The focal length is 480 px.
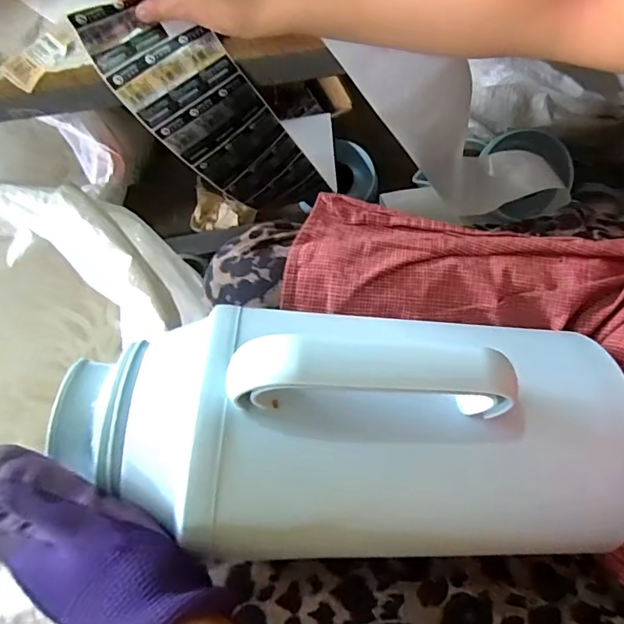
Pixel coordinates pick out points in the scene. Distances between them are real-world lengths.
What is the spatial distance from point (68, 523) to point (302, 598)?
0.541 ft

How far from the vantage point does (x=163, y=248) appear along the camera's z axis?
53.5 cm

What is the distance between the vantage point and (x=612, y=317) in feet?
1.23

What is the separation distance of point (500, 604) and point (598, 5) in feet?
1.32

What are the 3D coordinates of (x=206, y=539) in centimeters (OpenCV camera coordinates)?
(-5.2, 11.6, 27.4)

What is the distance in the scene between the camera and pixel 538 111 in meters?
0.71

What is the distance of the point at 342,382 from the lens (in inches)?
9.07

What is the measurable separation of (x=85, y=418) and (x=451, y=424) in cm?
21.1

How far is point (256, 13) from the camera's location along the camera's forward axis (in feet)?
1.18

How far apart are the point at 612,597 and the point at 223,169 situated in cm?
51.6

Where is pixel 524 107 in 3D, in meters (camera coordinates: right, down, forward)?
(0.342, -0.330, 0.710)

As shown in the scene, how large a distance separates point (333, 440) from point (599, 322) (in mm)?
260

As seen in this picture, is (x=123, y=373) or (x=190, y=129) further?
(x=190, y=129)

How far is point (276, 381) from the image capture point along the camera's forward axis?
0.750 feet

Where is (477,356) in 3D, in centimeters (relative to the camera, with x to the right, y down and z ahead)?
(8.7, 2.3, 24.5)

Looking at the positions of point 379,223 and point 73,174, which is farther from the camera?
point 73,174

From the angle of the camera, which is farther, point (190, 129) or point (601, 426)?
point (190, 129)

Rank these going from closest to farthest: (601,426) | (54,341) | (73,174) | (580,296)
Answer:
(601,426) → (580,296) → (54,341) → (73,174)

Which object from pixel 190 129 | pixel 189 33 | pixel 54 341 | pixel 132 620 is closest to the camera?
pixel 132 620

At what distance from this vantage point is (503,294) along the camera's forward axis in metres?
0.38

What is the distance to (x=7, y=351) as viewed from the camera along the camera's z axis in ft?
1.87

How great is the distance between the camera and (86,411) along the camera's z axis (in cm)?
31.0

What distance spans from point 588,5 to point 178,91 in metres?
0.33
